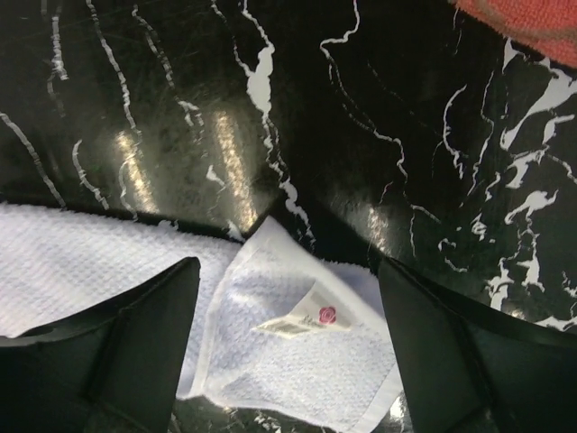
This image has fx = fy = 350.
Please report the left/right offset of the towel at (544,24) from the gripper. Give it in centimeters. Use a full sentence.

For the fingers to line up with the towel at (544,24), the hand should shift 8.6 centimeters to the right.

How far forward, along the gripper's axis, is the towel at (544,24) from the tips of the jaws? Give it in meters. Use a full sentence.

Only counting the approach direction, the towel at (544,24) is forward of the fingertip plane by 0.044 meters.

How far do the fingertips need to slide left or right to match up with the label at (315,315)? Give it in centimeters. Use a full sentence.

Taken left-right from the claw, the label at (315,315) is located 1.3 centimeters to the right.

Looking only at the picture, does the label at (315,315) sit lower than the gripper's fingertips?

Yes.

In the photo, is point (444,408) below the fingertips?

Yes.

